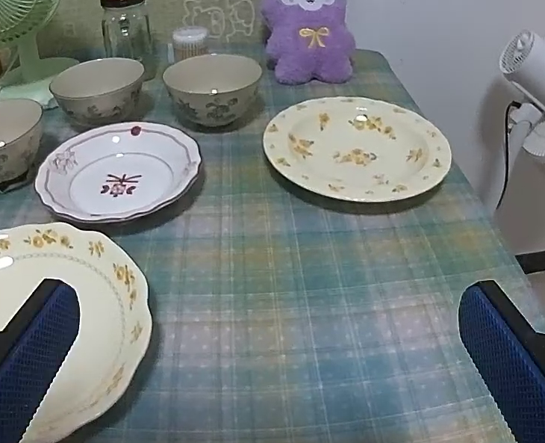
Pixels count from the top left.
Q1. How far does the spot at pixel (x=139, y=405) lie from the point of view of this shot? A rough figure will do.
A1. About 0.29 m

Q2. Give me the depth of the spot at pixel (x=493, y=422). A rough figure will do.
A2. About 0.28 m

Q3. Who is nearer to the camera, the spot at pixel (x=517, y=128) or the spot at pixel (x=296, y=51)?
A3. The spot at pixel (x=296, y=51)

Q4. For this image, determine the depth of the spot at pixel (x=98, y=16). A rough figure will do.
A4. About 0.72 m

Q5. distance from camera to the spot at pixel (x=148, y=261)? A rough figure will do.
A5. About 0.40 m

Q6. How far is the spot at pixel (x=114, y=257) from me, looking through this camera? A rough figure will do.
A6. About 0.36 m

